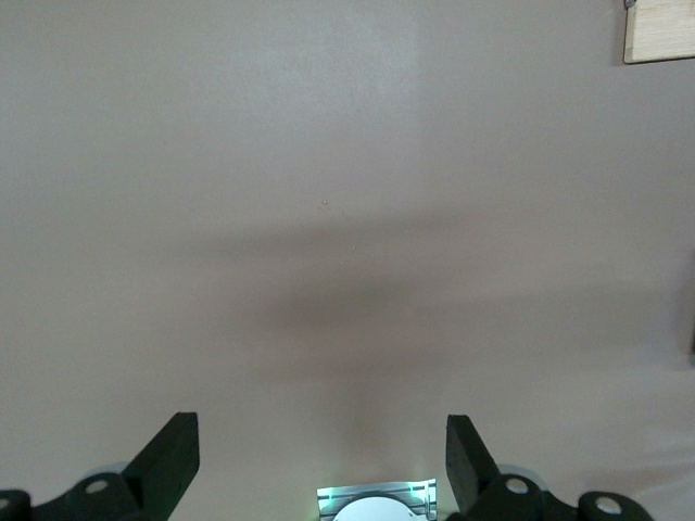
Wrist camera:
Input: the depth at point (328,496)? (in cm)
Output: Looks like 67.7 centimetres.
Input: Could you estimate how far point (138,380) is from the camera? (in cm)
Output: About 60.2 centimetres from the camera.
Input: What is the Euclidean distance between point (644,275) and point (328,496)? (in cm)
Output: Somewhere around 58.3 centimetres.
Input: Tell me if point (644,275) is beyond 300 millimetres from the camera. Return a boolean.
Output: True
